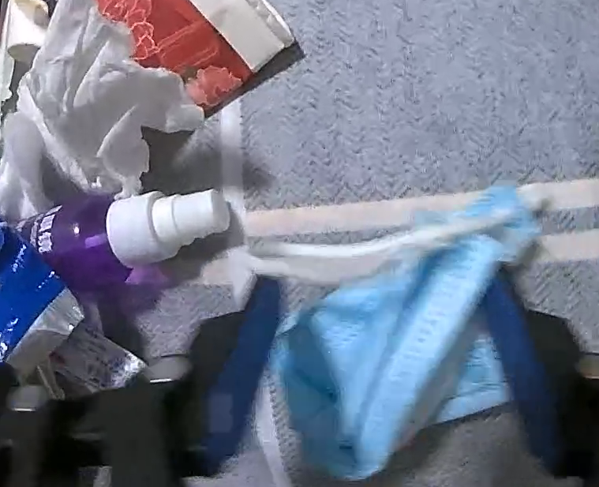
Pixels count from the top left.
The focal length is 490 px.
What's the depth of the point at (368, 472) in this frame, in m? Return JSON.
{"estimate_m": 0.117}

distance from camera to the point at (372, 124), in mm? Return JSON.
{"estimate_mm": 140}

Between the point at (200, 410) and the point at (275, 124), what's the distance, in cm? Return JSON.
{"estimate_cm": 9.7}

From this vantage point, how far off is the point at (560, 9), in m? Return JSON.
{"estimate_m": 0.116}

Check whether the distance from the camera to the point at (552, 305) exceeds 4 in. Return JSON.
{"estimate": true}

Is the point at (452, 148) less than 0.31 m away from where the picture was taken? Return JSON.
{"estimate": true}

